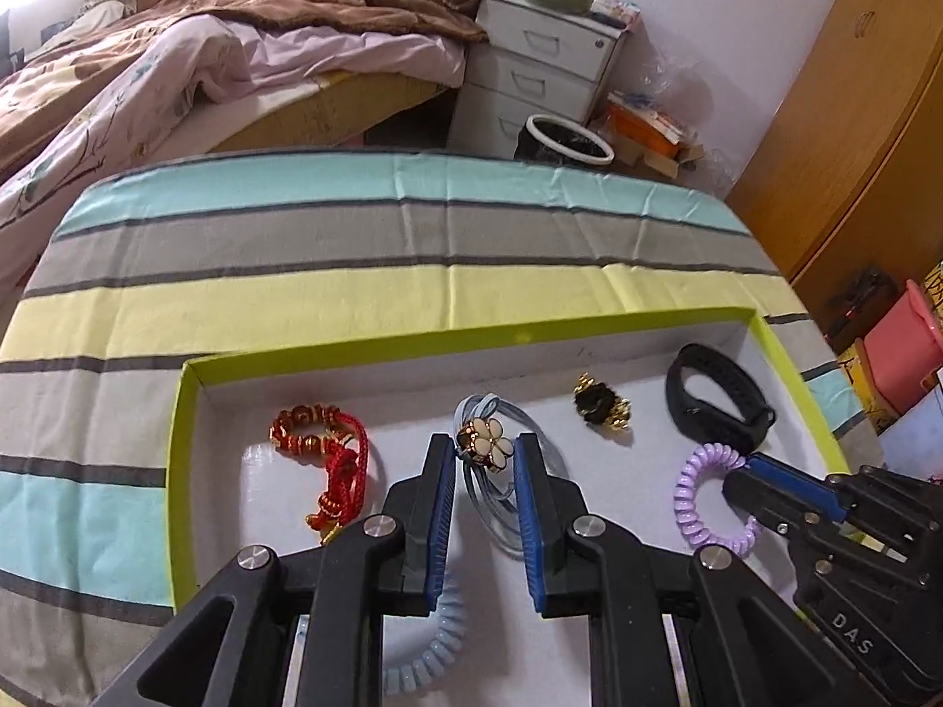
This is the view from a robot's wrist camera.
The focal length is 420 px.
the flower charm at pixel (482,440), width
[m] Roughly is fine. 0.02
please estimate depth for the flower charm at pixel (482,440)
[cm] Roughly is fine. 12
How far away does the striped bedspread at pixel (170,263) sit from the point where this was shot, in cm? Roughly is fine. 17
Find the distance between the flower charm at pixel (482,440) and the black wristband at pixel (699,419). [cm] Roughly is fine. 11
